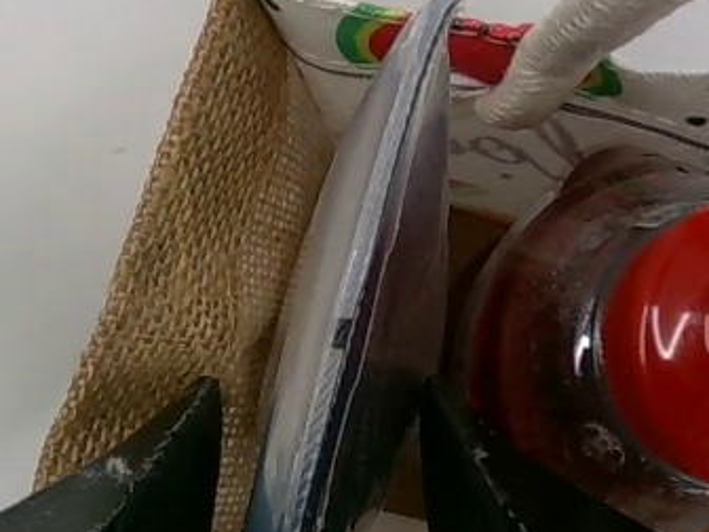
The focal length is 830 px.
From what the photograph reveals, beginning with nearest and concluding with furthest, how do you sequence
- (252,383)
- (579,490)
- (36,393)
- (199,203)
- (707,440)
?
(707,440), (579,490), (199,203), (252,383), (36,393)

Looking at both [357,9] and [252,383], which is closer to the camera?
[357,9]

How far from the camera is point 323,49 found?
0.143 meters

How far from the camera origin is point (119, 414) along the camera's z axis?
0.434ft

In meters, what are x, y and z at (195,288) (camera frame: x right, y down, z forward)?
(-0.026, 0.004, 0.132)

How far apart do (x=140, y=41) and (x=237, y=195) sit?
0.589 feet

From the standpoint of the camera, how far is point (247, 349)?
0.490 ft

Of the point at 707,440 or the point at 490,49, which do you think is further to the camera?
the point at 490,49

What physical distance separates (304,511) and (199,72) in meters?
0.068

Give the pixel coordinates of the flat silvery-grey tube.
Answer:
(349, 338)

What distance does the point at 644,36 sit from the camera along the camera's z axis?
0.917 ft

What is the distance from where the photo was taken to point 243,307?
0.146 metres

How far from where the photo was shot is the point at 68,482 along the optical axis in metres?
0.095

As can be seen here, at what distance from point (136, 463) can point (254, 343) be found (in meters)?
0.053

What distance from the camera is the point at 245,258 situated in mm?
145

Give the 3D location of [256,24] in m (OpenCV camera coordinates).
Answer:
(-0.016, -0.039, 0.135)

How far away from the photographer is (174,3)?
0.296 m
